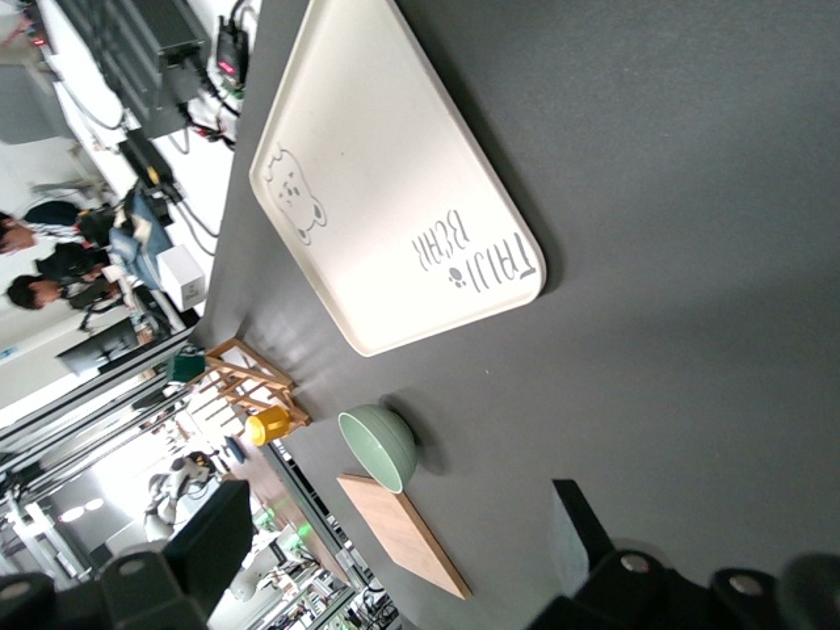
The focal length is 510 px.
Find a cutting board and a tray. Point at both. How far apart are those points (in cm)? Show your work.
Cutting board: at (389, 512), depth ≈ 95.5 cm
Tray: at (374, 183), depth ≈ 44.3 cm
Difference in the image plane ≈ 48.6 cm
Depth difference = 95.5 - 44.3 = 51.2 cm
Total distance = √(difference in the image plane² + depth difference²) = √(48.6² + 51.2²) = 70.6 cm
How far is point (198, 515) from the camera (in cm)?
12.7
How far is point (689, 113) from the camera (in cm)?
23.0
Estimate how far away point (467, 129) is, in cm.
32.9
